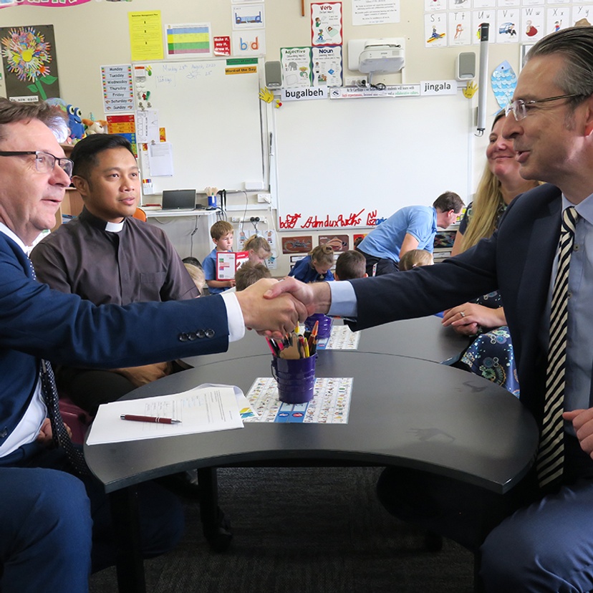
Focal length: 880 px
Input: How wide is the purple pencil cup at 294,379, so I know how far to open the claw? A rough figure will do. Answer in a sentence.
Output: For the purple pencil cup at 294,379, the width is 0.1 m.
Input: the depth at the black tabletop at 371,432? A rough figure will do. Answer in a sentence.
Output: In this image, the depth of the black tabletop at 371,432 is roughly 1.7 m.
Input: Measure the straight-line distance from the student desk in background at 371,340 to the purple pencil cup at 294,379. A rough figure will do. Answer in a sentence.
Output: The purple pencil cup at 294,379 lies at a distance from the student desk in background at 371,340 of about 0.6 m.
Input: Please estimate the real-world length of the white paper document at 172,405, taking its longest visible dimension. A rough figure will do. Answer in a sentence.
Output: The longest measurement of the white paper document at 172,405 is around 0.3 m.
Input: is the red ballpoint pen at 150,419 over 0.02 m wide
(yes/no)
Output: No
